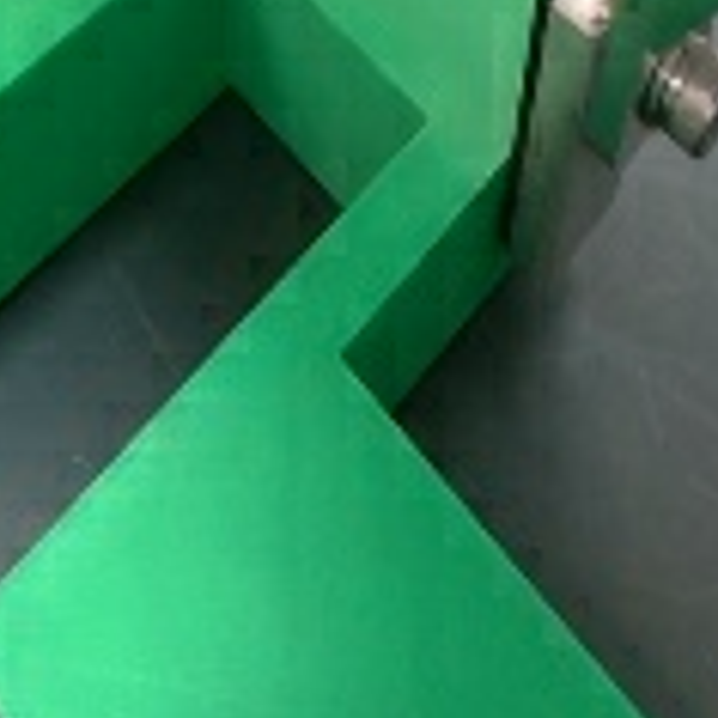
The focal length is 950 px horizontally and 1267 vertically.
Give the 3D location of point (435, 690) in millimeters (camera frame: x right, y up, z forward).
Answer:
(8, -27, 108)

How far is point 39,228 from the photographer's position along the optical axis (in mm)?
151

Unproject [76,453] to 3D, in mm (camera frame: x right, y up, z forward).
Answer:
(-41, -10, 139)

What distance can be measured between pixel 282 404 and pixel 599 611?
51 mm

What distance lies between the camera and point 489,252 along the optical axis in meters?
0.150

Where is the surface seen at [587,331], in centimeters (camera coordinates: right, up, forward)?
(3.6, 0.3, 15.0)

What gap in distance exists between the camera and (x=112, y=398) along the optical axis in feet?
0.466

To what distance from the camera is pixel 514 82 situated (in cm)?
14.2

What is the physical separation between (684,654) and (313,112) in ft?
0.280

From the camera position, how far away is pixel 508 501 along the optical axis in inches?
5.51

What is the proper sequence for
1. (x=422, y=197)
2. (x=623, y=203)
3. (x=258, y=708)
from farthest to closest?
(x=623, y=203)
(x=422, y=197)
(x=258, y=708)

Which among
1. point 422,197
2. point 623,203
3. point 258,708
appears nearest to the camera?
point 258,708

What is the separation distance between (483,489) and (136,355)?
5.4 centimetres

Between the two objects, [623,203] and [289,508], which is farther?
[623,203]

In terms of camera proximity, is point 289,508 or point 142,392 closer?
point 289,508

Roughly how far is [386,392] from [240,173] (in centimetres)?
3.8

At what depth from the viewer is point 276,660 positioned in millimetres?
108

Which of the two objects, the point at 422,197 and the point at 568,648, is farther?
the point at 422,197

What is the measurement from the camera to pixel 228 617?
110 mm

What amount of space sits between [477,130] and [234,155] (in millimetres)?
43

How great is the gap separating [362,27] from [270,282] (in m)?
0.033

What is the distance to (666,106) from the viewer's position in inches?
4.75

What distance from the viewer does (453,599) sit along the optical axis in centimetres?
11.2
